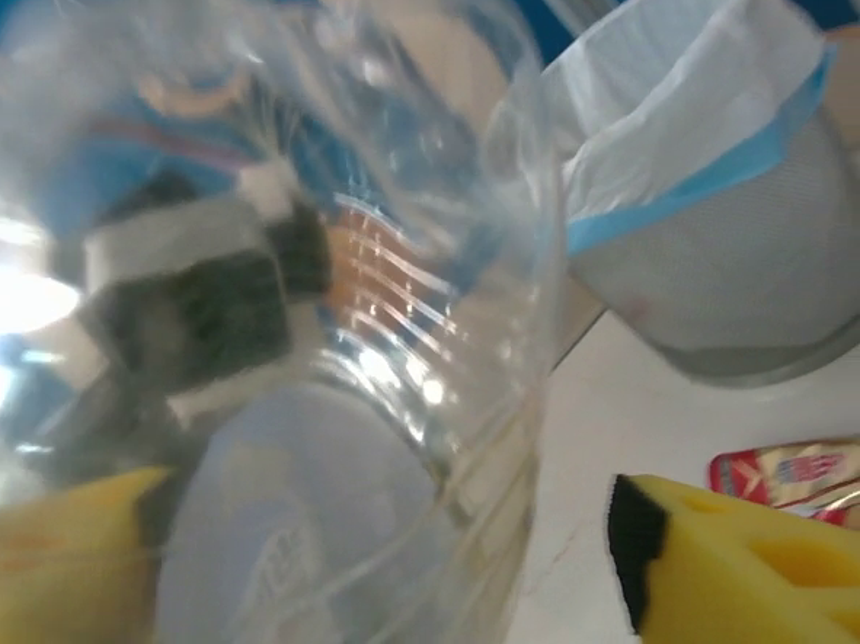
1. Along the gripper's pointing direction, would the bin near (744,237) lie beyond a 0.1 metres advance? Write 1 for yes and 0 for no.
1
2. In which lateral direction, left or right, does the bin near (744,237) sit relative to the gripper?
right
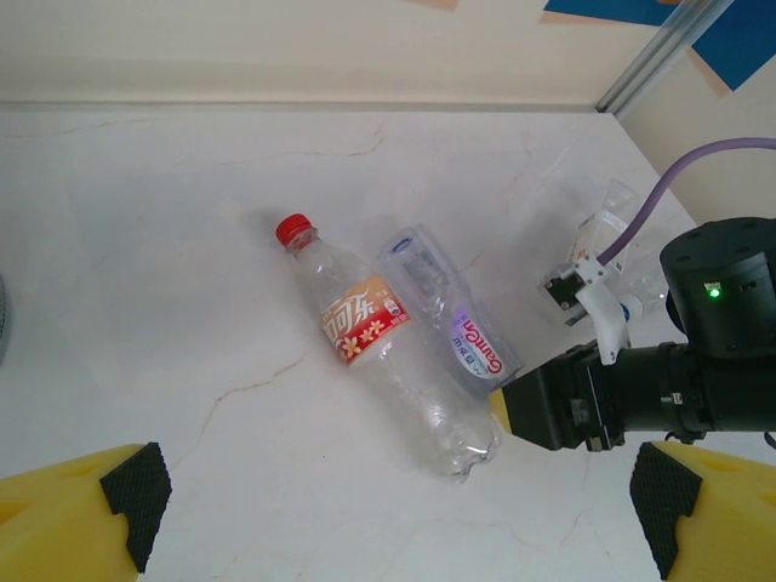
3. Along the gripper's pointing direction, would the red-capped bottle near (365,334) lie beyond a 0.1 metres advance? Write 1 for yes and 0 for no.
1
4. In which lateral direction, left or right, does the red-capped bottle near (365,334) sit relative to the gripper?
left
